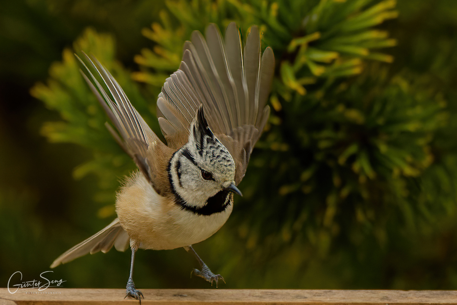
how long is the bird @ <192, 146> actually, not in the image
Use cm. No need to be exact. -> 11 cm
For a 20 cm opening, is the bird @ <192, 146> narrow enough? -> yep
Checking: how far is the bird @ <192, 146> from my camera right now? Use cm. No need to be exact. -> 26 cm
